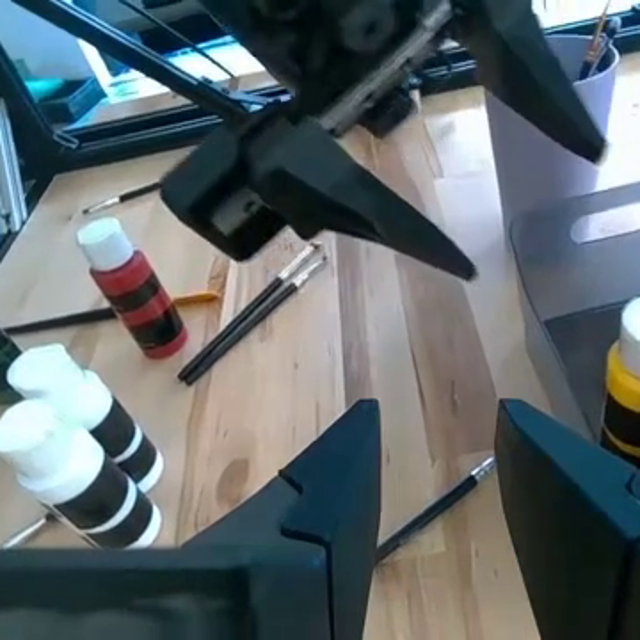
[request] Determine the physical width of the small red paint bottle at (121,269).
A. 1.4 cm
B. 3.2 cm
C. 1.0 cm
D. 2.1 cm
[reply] B.
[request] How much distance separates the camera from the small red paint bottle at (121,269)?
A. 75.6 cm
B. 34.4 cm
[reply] B.
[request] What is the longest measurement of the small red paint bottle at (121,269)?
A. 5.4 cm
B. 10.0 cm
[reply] B.
